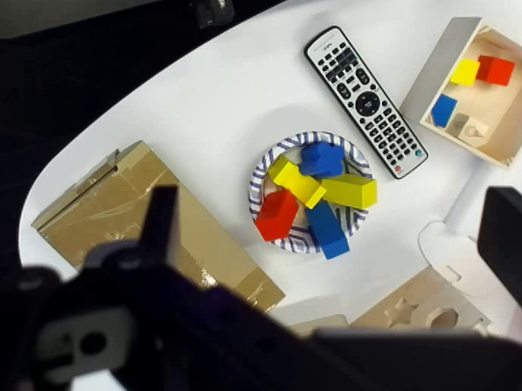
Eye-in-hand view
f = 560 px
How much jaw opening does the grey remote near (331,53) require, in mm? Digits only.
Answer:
50
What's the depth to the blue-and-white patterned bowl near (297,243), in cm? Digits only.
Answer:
67.7
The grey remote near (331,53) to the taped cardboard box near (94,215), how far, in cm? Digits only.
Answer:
32.2
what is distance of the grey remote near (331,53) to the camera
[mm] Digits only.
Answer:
638
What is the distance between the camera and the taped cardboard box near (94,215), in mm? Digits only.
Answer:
612
